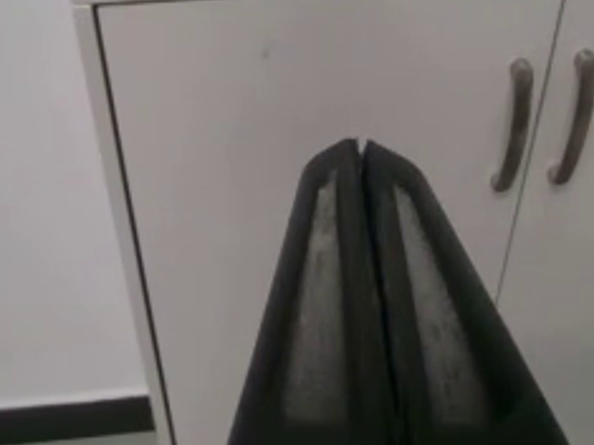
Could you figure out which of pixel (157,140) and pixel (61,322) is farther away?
pixel (61,322)

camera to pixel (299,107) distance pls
roughly 47.1cm

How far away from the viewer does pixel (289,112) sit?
roughly 47.3cm

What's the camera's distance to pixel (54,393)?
roughly 105.0cm

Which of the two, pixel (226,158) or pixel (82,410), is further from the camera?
pixel (82,410)

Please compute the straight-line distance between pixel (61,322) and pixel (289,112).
roughly 59.3cm

